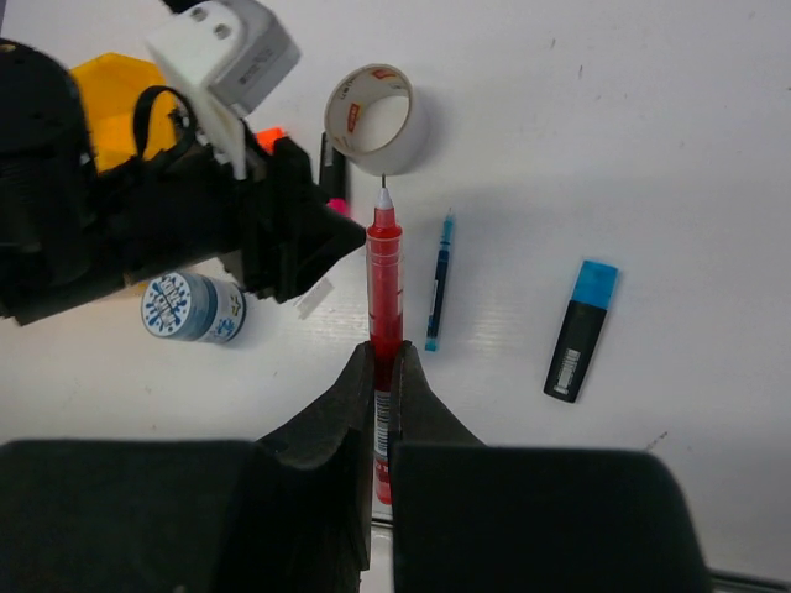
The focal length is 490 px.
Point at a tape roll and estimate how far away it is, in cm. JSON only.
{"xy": [372, 83], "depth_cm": 43.6}
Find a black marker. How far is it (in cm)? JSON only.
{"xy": [595, 287], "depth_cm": 35.5}
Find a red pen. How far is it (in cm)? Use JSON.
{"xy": [386, 315], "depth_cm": 13.3}
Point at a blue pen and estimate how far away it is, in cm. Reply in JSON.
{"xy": [440, 277], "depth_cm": 40.6}
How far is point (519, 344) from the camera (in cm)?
38.1
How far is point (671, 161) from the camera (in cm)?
36.0
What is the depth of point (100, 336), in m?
0.552
